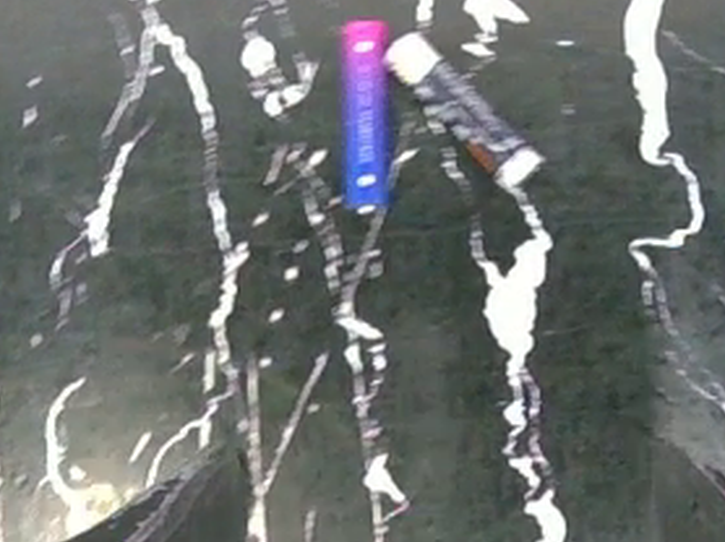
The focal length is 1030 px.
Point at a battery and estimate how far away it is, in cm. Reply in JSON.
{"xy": [366, 126], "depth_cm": 23.5}
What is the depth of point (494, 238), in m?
0.244
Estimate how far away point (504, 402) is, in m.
0.243
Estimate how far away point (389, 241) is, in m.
0.243
